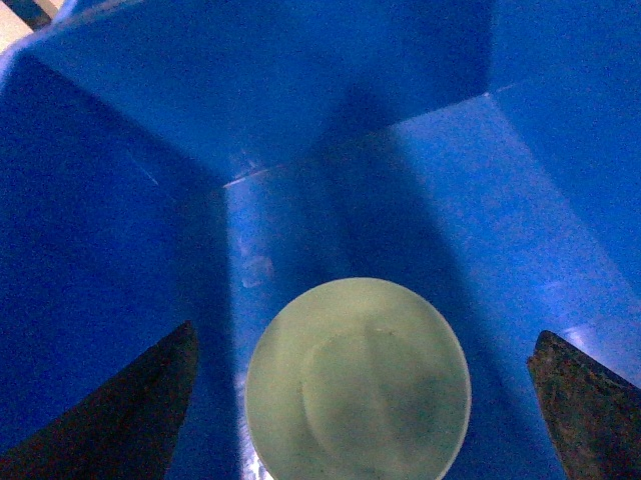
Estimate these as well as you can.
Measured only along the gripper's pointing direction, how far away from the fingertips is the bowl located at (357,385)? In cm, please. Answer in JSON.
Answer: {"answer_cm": 10.1}
